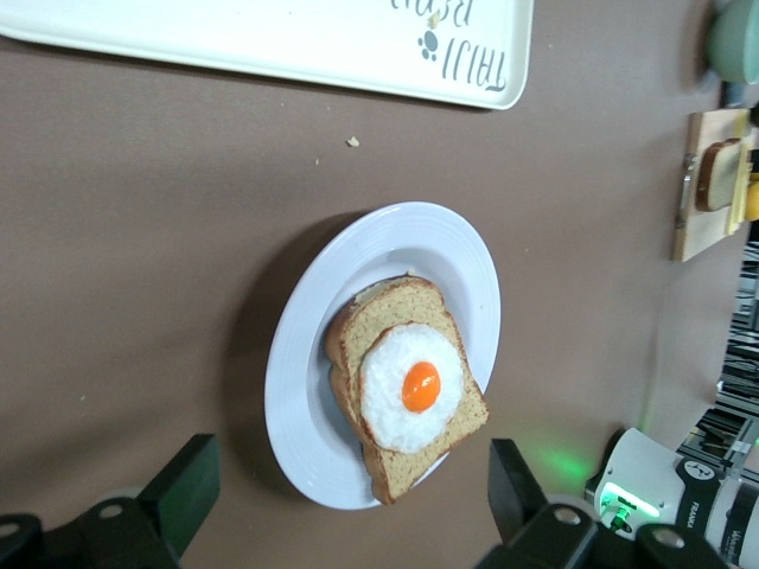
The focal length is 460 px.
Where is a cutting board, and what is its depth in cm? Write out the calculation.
Position in the image: (700, 230)
Endpoints: (707, 248), (724, 109)
Apparent size = √((724 - 707)² + (248 - 109)²) = 140 px
Physical size ≈ 24.0 cm
Depth = focal length · physical size / apparent size = 460 · 24.0 / 140 = 78.9 cm
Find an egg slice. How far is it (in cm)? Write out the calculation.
Position in the image: (412, 368)
Endpoints: (411, 324), (411, 453)
Apparent size = 453 - 324 = 129 px
Physical size ≈ 9.1 cm
Depth = focal length · physical size / apparent size = 460 · 9.1 / 129 = 32.4 cm
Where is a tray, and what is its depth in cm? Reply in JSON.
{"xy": [459, 52], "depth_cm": 34.2}
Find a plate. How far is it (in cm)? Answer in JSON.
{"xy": [418, 237], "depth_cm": 31.1}
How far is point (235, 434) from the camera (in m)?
0.284
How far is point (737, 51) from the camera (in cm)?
64.0
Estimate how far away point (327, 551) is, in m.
0.359
